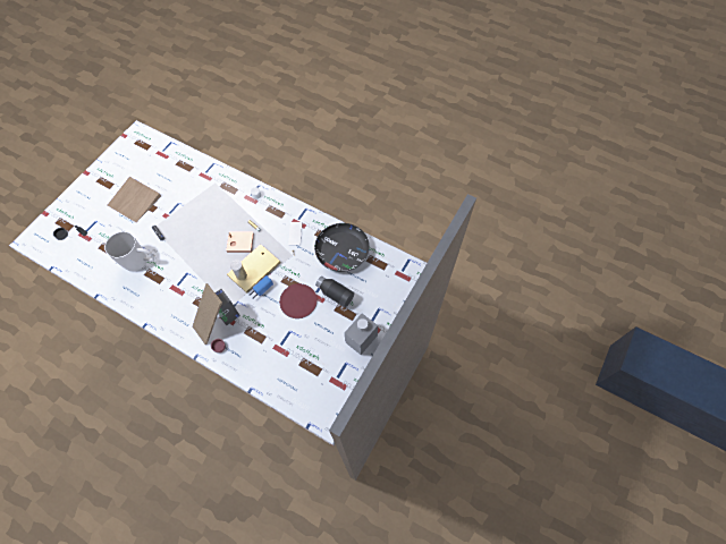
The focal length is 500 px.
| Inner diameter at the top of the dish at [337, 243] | 14.2 centimetres |
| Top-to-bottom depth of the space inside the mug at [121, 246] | 8.7 centimetres |
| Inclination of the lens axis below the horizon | 64° |
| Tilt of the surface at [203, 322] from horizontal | 57° |
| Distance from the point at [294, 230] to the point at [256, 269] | 15.0 centimetres |
